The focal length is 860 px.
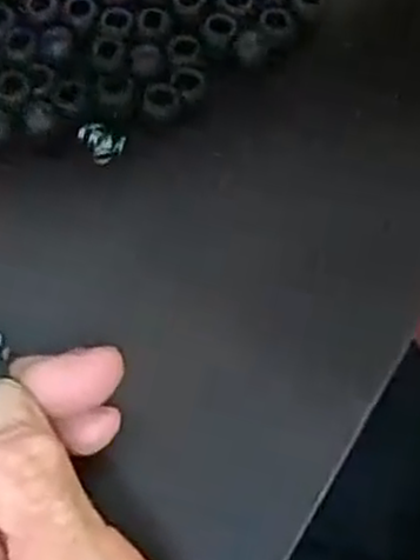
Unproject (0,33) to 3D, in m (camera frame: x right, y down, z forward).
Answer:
(-0.075, -0.089, 0.304)

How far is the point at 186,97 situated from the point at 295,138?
41 mm

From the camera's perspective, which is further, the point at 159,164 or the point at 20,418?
the point at 159,164

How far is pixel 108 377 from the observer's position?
226 millimetres

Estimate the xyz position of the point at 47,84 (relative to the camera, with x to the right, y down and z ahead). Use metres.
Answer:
(-0.057, -0.069, 0.299)

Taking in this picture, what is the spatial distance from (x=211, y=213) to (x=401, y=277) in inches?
2.67

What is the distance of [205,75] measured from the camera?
30.5 centimetres

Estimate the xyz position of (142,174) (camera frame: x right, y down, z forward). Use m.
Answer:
(-0.024, -0.037, 0.300)

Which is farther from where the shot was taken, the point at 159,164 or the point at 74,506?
the point at 159,164

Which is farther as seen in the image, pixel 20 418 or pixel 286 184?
pixel 286 184

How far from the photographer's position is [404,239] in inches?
11.91

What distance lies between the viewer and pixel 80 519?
0.19 m

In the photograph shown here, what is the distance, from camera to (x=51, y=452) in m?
0.20

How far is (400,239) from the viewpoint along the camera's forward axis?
0.30 meters

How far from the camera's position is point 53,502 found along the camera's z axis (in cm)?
18.9

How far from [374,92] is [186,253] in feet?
0.29

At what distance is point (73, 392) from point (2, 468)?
0.115 feet

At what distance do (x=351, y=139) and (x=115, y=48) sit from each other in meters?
0.09

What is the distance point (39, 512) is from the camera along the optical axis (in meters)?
0.19

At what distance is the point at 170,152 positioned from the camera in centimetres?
30.1

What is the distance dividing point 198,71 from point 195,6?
0.03 metres
